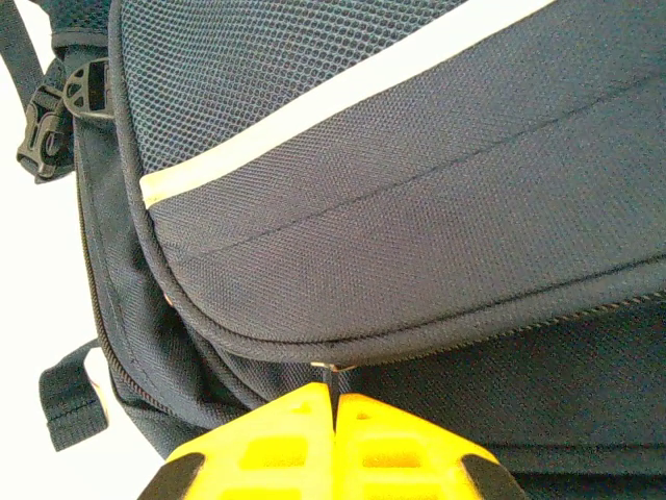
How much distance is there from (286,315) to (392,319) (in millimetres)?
25

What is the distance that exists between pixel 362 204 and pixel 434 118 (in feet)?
0.071

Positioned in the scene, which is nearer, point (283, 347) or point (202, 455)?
point (202, 455)

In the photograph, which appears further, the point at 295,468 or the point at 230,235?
the point at 230,235

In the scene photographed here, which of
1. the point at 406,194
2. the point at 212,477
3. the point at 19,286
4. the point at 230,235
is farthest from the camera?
the point at 19,286

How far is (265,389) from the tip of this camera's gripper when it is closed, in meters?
0.022

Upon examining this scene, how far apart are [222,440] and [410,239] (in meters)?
0.050

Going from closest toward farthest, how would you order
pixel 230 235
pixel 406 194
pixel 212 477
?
pixel 212 477
pixel 406 194
pixel 230 235

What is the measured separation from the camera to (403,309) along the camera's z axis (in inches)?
3.28

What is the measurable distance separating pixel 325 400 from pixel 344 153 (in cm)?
5.0

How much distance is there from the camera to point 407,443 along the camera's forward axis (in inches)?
2.77

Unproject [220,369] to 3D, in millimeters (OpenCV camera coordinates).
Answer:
(-31, 33, 111)

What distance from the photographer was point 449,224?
0.255 ft

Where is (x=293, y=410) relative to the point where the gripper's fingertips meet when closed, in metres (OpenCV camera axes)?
(-0.009, -0.004, -0.015)

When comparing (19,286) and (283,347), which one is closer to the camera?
(283,347)

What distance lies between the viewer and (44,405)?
0.240 metres

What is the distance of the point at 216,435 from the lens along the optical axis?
0.069 metres

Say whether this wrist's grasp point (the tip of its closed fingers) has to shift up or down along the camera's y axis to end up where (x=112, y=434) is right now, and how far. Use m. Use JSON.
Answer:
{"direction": "down", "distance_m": 0.067}

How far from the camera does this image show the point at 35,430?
244mm

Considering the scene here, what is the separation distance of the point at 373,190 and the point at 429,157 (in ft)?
0.041

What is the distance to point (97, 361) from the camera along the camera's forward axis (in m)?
0.233

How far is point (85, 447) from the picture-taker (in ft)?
0.749

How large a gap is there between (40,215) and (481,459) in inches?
11.94

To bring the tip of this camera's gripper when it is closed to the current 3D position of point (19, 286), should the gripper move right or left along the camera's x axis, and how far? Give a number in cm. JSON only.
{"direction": "left", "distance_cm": 21.0}

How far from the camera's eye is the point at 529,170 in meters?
0.072

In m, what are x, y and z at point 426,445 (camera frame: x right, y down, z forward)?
(0.015, 0.033, 0.068)

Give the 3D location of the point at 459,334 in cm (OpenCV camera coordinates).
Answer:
(2.4, 1.7, 7.9)
